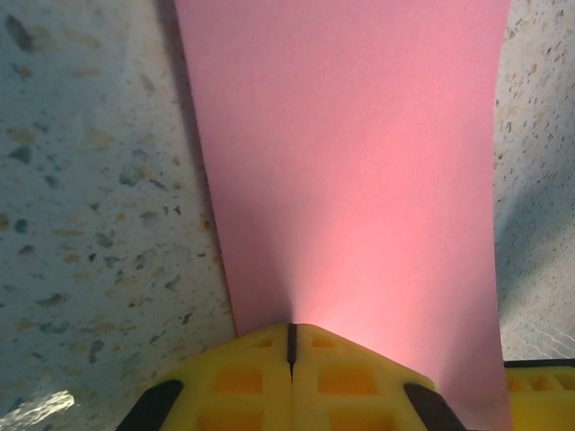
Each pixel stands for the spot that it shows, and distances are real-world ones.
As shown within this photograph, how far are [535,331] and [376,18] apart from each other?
0.29 m

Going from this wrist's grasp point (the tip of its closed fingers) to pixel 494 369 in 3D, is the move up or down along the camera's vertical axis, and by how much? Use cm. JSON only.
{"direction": "down", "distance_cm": 3.2}

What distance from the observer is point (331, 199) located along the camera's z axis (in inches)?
3.22

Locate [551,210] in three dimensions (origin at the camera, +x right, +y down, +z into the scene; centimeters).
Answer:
(13.7, -0.2, 18.0)

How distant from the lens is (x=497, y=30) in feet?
0.30

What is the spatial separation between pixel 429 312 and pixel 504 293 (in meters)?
0.09

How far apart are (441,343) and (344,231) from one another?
88 millimetres

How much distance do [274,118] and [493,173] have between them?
99mm

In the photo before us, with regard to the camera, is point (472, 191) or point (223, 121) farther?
point (472, 191)

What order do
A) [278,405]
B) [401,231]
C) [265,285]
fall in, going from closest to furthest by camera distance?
[278,405] < [265,285] < [401,231]

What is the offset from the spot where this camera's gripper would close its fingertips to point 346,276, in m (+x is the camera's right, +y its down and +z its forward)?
(0.015, -0.018, 0.002)

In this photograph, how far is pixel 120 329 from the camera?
0.214 ft

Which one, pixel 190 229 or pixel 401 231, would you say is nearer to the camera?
pixel 190 229

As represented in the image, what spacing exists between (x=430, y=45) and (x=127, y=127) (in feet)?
0.23

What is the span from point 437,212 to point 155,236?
8.5cm

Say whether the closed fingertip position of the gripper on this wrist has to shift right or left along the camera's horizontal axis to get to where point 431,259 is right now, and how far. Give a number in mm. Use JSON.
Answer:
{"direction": "right", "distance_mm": 48}

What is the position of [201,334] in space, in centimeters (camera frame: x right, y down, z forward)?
(-1.9, 2.6, 7.7)

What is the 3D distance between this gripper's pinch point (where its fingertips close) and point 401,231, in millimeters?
44

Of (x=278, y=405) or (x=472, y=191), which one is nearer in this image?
(x=278, y=405)

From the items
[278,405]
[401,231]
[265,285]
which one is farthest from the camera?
[401,231]

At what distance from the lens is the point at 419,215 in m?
0.10

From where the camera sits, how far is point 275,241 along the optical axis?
0.255 ft

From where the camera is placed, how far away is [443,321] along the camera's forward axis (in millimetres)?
138

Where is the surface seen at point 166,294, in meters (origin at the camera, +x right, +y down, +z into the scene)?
(-0.024, 0.016, 0.068)

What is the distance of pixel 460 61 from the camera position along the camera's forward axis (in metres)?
0.09

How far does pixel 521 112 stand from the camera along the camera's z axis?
0.12 meters

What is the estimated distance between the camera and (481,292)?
145 millimetres
